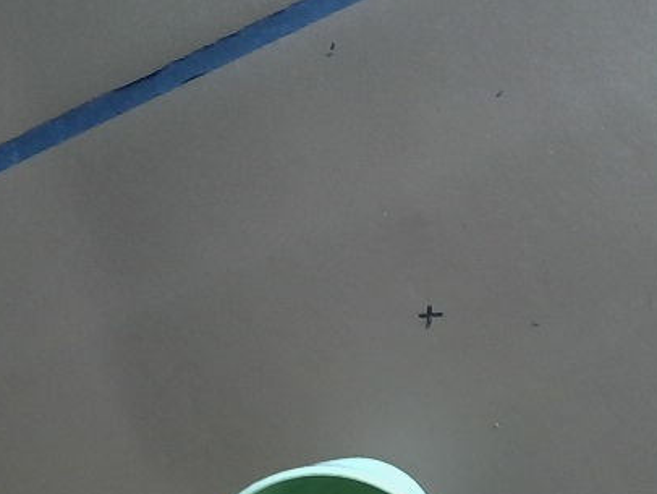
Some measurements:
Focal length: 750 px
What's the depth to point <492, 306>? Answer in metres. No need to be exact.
Approximately 0.26 metres.

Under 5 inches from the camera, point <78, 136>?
No.

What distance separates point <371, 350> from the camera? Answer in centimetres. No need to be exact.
It's 27 centimetres away.

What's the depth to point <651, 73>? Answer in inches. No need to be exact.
It's about 10 inches away.

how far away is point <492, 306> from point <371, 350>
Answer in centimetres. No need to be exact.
About 5 centimetres apart.

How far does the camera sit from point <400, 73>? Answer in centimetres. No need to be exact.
Around 28 centimetres.

